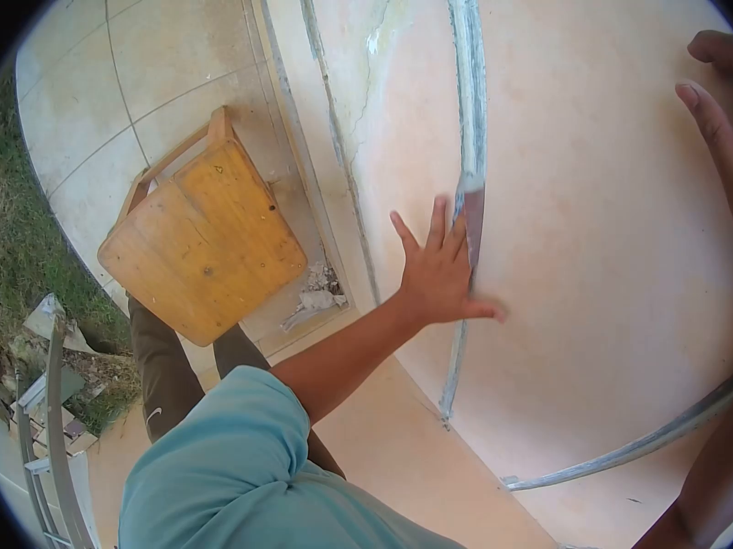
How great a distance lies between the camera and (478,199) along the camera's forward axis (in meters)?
0.27

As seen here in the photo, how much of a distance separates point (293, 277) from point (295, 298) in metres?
0.68

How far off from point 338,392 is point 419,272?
0.601 ft

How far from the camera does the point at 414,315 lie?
13.38 inches

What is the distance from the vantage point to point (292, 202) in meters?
0.93

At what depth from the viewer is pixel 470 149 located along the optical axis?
0.26 metres

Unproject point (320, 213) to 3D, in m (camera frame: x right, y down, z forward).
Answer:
(-0.154, -0.203, 0.926)

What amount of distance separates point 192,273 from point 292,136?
0.54 meters

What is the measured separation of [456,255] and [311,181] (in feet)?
2.06

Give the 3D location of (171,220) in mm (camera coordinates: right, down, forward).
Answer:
(-280, -79, 329)

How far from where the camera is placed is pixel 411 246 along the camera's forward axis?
367 millimetres

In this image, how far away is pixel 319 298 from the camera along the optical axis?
1162 millimetres

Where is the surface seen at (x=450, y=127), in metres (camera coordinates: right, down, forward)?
(0.084, -0.152, 0.253)

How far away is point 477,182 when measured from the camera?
28.3 centimetres

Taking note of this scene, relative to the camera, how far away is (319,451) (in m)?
0.51

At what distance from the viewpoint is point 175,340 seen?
2.052 ft

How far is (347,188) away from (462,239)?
14.75 inches
